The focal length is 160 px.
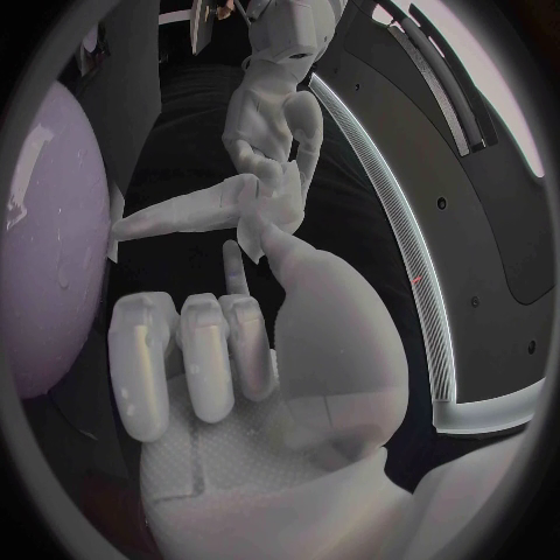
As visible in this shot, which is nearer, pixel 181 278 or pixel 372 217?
pixel 181 278

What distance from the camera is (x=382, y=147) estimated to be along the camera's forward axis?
3.572 ft

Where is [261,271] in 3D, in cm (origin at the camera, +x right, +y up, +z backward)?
(-5.4, 2.8, -63.2)

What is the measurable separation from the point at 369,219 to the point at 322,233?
51.2 centimetres

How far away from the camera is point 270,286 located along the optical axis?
24.61 inches

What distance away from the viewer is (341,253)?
0.805 m

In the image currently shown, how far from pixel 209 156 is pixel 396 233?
1409mm

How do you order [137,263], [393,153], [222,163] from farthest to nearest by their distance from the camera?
[393,153] > [222,163] > [137,263]

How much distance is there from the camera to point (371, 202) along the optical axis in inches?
43.50

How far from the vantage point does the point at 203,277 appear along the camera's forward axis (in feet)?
1.835

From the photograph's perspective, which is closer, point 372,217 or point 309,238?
point 309,238

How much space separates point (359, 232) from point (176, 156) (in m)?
1.146

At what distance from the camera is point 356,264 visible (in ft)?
2.683

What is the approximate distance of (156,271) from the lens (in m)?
0.501

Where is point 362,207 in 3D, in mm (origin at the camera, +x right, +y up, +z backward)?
(650, 436, -1026)

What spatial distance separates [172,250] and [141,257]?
13.5 cm

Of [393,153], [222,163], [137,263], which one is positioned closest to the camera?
[137,263]

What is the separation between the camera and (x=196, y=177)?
64.9cm

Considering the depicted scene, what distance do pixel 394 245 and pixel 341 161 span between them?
72.3 centimetres

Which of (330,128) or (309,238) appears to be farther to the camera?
(330,128)

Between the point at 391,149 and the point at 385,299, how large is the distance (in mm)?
1121

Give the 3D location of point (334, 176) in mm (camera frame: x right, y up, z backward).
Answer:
(436, 612, -1024)

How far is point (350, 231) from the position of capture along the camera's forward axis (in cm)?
88.7
